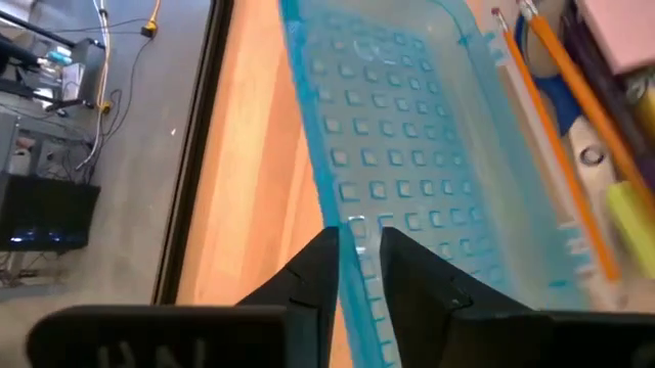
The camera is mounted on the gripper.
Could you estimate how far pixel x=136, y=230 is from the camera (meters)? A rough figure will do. The camera is 2.1 m from pixel x=136, y=230.
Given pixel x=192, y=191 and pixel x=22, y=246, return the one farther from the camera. Pixel x=22, y=246 is further away.
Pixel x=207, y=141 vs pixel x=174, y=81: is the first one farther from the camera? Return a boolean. false
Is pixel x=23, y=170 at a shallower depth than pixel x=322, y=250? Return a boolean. false
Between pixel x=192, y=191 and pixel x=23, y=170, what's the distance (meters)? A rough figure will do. Just about 3.0 m.
